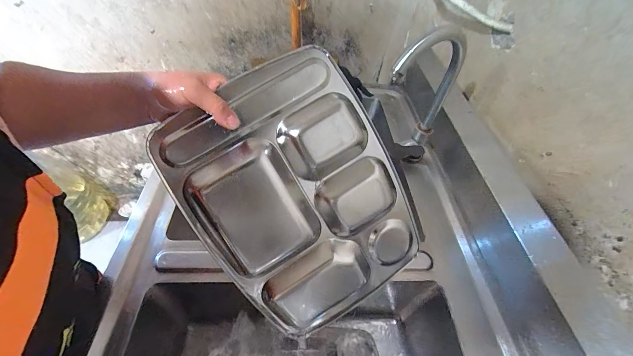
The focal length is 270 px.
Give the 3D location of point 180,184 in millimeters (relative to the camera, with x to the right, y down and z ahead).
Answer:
(-171, 9, 342)

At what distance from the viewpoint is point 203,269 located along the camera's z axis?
0.46 meters

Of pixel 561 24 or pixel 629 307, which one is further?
pixel 561 24

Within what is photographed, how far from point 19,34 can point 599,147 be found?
1369 mm

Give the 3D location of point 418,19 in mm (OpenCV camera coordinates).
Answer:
(300, -467, 800)

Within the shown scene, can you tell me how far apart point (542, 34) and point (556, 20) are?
2.9 centimetres

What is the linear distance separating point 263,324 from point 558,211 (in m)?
0.57

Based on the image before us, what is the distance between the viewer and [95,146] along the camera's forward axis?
1.12m

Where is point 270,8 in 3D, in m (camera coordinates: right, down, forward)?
(-0.136, -0.502, 0.806)

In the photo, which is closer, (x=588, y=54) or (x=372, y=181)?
(x=372, y=181)

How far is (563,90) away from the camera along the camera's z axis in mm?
434

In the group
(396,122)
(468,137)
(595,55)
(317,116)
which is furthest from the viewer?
(396,122)

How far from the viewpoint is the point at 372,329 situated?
0.65m

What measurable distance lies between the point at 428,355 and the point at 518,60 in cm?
63.4

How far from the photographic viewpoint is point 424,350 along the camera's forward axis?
0.60 m

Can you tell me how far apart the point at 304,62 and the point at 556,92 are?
42.2 centimetres

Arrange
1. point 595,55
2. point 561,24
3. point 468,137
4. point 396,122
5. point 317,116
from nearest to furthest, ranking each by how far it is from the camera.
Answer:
1. point 317,116
2. point 595,55
3. point 561,24
4. point 468,137
5. point 396,122

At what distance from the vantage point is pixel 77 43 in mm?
836

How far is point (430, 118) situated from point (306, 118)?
1.312ft

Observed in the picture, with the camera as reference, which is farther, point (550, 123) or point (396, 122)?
point (396, 122)

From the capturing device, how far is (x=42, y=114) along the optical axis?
0.30 meters

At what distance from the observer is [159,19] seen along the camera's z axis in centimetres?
80.5

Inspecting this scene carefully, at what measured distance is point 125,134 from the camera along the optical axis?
1.09 meters
